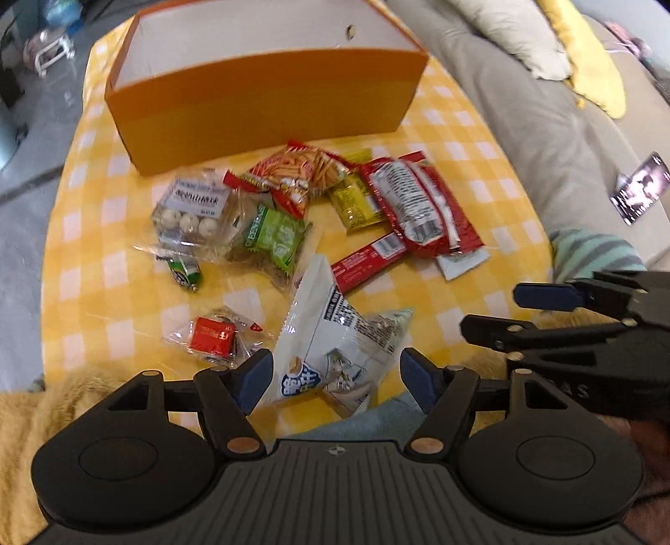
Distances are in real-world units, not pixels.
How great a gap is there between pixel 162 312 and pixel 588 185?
672 mm

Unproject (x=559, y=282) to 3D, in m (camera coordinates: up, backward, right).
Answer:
(-0.002, -0.291, 0.252)

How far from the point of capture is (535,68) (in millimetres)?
499

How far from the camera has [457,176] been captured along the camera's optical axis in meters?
0.33

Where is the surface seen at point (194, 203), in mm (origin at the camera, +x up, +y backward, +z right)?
(63, -230, -116)

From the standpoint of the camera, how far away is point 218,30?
11.53 inches

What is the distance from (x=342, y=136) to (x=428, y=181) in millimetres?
112

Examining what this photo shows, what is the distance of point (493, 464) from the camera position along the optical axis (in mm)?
50

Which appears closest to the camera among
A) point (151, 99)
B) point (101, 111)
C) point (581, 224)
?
point (151, 99)

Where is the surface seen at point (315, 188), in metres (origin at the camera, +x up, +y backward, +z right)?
(0.079, -0.261, -0.018)

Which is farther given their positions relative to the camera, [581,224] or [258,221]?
[581,224]

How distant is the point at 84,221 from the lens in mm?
232

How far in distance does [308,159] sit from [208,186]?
0.295ft

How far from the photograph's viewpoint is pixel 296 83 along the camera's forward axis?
0.23 meters

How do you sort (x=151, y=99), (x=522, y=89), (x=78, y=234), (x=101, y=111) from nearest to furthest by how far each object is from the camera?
(x=151, y=99) → (x=78, y=234) → (x=101, y=111) → (x=522, y=89)

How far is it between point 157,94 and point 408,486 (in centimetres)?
27.4

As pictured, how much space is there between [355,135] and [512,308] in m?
0.25

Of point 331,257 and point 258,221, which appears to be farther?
point 331,257

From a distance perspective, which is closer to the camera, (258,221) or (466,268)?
(258,221)

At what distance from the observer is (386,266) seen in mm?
274

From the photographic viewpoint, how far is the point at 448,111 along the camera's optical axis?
37.5 cm

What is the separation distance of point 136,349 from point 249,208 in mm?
147

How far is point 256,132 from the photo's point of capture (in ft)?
0.88
